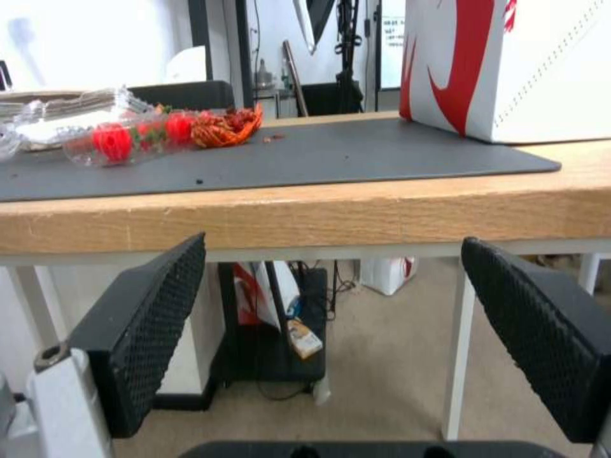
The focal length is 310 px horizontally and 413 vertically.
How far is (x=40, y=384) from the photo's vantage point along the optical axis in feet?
0.20

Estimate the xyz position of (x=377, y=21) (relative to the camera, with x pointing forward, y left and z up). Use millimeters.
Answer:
(2122, -481, 1086)

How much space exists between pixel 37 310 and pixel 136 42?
66.7 cm

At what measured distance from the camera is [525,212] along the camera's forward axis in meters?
0.15

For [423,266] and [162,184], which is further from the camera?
[423,266]

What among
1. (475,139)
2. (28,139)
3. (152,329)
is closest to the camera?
(152,329)

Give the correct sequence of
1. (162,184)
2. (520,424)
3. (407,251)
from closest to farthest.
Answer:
(407,251) → (162,184) → (520,424)

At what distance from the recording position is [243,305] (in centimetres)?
121.9

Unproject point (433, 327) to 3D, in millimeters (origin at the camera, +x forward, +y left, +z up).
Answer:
(1366, -560, -324)

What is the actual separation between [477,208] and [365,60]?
7.505 ft

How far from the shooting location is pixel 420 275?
1.73 meters

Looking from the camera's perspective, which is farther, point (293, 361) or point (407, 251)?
point (293, 361)

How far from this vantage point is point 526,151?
23.4 centimetres

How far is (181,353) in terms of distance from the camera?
104.4cm

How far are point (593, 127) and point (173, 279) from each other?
0.32 metres

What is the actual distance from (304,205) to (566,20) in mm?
232

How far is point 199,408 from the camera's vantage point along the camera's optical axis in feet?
3.48

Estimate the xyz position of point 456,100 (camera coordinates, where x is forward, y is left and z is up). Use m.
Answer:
(0.298, -0.145, 0.095)

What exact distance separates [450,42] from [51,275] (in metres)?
1.19

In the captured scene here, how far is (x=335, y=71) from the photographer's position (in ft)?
8.13

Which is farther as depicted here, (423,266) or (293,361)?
(423,266)

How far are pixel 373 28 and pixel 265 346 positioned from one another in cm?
181.9

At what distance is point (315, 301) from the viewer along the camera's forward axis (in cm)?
140.1
